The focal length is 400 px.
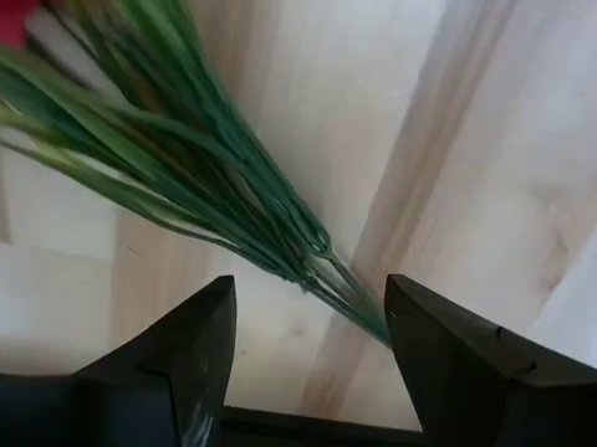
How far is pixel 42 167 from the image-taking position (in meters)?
0.135

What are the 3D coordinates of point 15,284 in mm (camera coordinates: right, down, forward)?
(-116, 25, 157)

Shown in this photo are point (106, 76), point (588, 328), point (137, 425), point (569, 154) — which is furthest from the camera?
point (588, 328)

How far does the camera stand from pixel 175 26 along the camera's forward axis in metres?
0.112

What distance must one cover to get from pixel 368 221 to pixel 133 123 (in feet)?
0.287

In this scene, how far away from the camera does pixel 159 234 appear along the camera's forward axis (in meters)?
0.149

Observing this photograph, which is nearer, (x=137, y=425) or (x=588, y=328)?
(x=137, y=425)

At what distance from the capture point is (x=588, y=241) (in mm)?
158

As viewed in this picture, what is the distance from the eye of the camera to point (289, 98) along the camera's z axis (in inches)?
5.10

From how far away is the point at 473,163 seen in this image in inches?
5.59

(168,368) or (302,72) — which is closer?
(168,368)

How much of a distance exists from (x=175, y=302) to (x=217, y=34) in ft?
0.338

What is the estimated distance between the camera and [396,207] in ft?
0.486

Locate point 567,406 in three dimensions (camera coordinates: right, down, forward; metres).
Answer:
(0.032, 0.022, 0.049)

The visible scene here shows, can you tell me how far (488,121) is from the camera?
0.136 m

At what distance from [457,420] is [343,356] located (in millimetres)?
110

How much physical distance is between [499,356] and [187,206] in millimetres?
103

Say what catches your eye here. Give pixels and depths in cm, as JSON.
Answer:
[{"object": "green stalks", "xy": [244, 211], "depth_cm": 13.9}]
